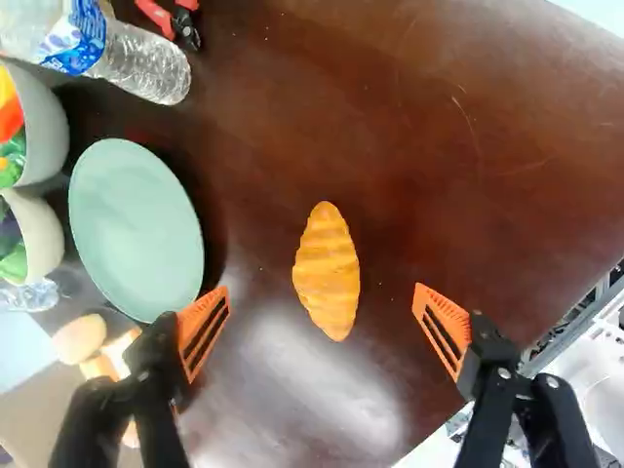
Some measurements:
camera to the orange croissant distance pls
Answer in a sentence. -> Seen from the camera, the orange croissant lies at a depth of 21cm.
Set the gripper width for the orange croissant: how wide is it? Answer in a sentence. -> The physical width of the orange croissant comes out to 6cm.
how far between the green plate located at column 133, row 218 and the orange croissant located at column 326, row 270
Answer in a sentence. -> The distance from the green plate located at column 133, row 218 to the orange croissant located at column 326, row 270 is 29cm.
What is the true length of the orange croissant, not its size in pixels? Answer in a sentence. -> The span of the orange croissant along its longest direction is 13cm.
